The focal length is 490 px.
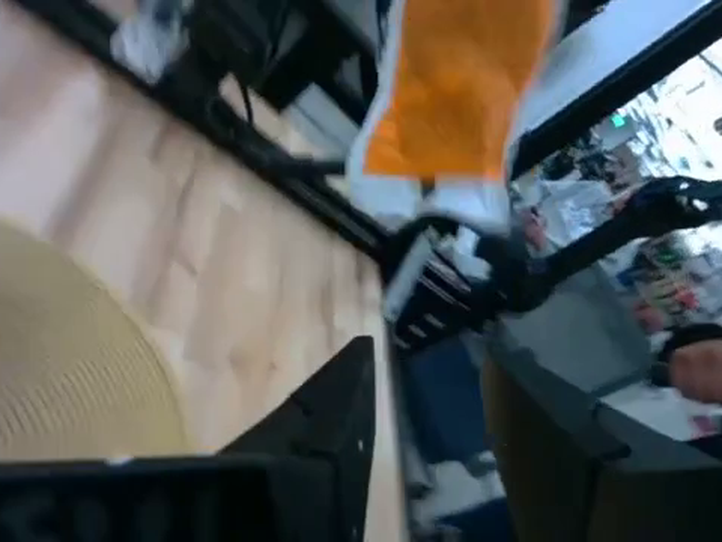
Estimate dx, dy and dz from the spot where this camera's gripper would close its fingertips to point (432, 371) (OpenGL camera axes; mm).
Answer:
(224, -314, -1506)

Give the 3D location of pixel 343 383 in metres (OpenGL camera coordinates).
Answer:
(-0.003, -0.019, -0.081)

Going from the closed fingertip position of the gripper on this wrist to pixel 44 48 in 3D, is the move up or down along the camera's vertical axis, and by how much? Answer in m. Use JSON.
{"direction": "up", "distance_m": 0.234}

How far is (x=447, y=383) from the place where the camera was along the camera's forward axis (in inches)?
64.95

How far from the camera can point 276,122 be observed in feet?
2.48

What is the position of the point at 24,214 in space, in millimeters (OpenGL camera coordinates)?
(-254, 43, -382)

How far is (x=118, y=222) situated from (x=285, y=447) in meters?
0.44

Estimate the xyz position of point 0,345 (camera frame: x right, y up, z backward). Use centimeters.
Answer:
(-22.9, -4.8, -32.2)

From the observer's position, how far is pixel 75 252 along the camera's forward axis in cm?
39.7

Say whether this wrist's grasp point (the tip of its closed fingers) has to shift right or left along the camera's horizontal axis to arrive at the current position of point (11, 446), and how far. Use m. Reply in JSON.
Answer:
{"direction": "left", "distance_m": 0.223}

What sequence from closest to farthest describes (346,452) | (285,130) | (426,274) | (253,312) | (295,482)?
1. (295,482)
2. (346,452)
3. (253,312)
4. (285,130)
5. (426,274)

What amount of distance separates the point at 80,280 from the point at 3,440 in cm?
12.8

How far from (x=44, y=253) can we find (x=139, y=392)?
12.5cm

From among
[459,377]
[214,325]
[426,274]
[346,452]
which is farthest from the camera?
[459,377]

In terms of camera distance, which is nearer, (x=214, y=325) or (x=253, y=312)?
(x=214, y=325)

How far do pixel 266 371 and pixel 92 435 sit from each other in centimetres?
17.2

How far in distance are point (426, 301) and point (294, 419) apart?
2.535 ft

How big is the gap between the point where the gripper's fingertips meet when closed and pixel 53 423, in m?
0.31

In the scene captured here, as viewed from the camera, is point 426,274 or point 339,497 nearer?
point 339,497

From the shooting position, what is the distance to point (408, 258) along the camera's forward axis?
28.64 inches

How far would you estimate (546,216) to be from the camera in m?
2.31

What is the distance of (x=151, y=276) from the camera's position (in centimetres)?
43.8

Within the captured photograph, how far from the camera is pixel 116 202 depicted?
0.45 meters

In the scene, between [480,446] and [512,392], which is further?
[480,446]

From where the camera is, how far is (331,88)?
0.95m

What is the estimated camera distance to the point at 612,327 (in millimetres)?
1665

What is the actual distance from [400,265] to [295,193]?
7.78 inches
